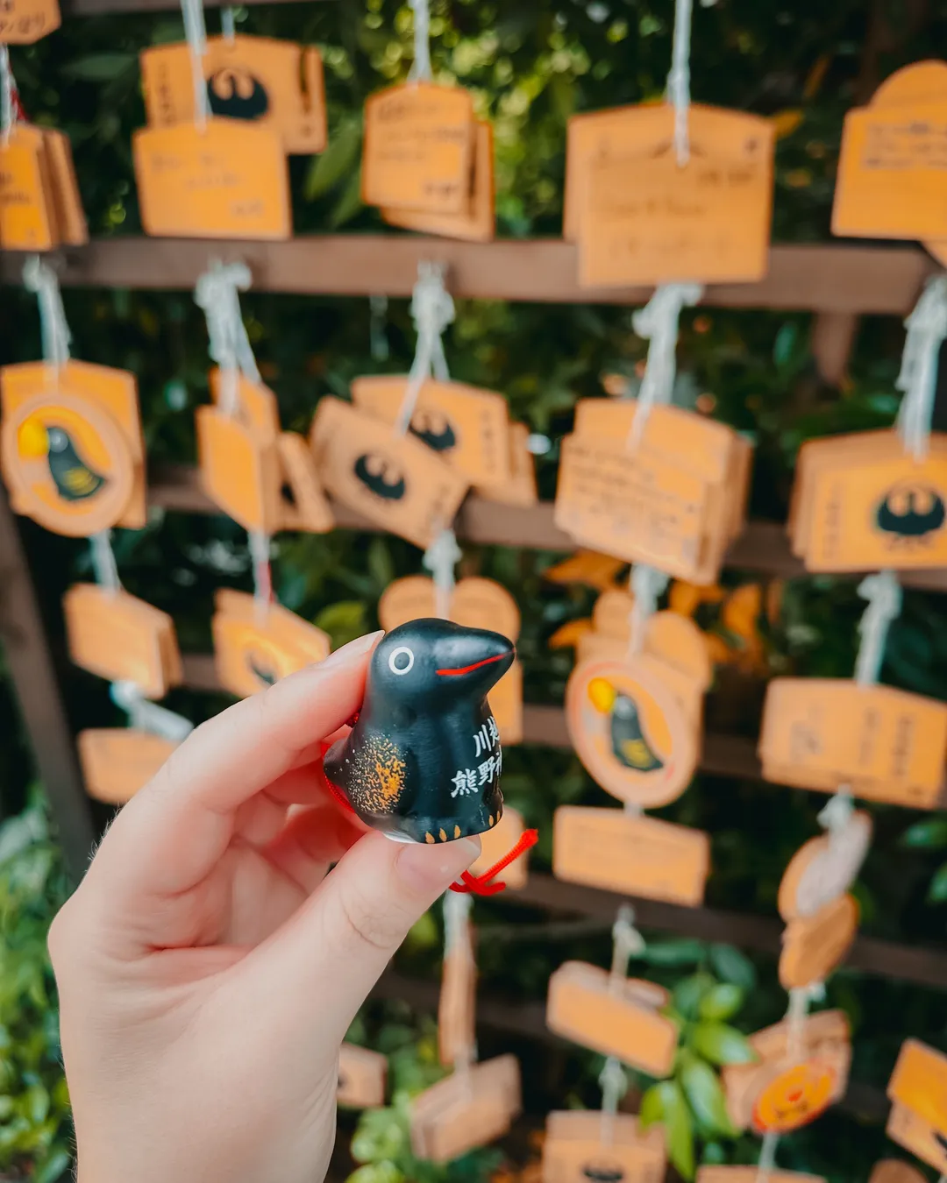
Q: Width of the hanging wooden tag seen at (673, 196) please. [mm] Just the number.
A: 120
